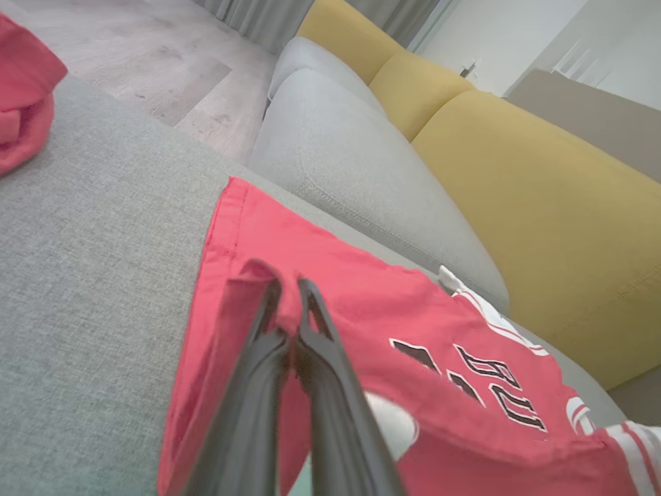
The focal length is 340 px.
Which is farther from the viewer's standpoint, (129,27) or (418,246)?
(129,27)

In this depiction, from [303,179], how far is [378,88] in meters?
2.039

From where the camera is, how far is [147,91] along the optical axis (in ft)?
3.752

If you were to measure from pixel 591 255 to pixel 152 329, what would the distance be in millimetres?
815

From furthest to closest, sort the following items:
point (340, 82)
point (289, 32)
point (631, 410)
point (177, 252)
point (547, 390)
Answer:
point (289, 32), point (340, 82), point (631, 410), point (547, 390), point (177, 252)

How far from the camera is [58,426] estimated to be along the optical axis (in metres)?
0.098

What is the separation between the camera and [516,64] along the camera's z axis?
1759 mm

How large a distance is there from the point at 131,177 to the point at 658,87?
1.910 m

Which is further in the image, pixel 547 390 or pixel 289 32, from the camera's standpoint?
pixel 289 32

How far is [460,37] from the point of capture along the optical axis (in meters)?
2.412

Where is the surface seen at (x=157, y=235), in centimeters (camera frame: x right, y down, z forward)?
(-9.9, -0.7, 18.3)

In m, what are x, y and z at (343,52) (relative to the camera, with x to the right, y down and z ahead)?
(0.085, -1.389, 2.453)

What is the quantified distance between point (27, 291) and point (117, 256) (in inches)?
1.68

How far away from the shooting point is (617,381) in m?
0.785

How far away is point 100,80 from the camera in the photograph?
3.309 feet

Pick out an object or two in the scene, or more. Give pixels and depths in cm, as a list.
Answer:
- yellow backrest (538, 193): 87.9 cm

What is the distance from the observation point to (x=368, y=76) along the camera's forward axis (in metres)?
2.529

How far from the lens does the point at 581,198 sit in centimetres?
78.2
